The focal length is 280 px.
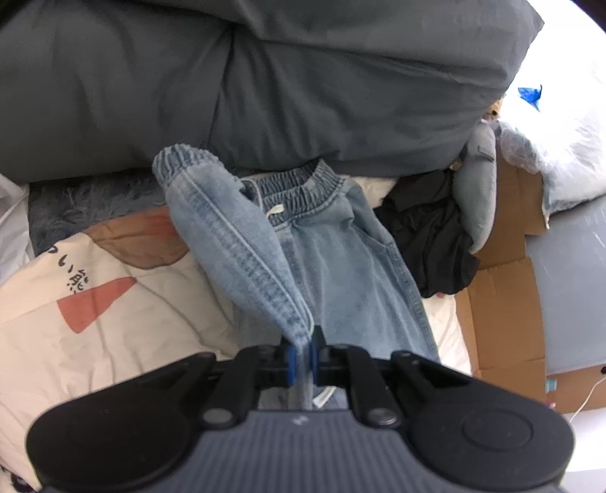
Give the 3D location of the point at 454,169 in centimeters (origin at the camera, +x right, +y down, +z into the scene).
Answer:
(27.8, -17.1, 44.0)

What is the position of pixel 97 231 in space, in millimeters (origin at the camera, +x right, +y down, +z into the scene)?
(-211, -33, 233)

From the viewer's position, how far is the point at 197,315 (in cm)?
27.4

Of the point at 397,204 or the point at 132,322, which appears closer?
the point at 132,322

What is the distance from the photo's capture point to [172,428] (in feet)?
0.16

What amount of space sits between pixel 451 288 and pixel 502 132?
37.5cm

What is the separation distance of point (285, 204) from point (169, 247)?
14.6 centimetres

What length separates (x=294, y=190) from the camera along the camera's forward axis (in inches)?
13.39

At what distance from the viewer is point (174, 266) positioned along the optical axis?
0.895ft

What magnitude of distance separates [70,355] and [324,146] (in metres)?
0.36

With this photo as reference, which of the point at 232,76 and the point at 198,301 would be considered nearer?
the point at 232,76

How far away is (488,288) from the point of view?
63.6 cm

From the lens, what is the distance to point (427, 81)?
256 mm

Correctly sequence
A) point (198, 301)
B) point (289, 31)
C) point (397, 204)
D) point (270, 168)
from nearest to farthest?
1. point (289, 31)
2. point (198, 301)
3. point (270, 168)
4. point (397, 204)

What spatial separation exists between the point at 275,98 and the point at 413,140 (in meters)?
0.21

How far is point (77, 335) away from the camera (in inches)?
7.64

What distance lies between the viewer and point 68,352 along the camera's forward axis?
0.609 ft

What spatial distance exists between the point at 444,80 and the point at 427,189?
0.20 meters

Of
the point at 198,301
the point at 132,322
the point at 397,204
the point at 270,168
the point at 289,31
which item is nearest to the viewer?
the point at 289,31

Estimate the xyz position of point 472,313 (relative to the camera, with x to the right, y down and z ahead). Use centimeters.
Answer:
(47.2, 13.7, 67.2)

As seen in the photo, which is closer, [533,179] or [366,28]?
[366,28]

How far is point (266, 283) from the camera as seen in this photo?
0.395ft

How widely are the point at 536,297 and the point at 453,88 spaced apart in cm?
56.4
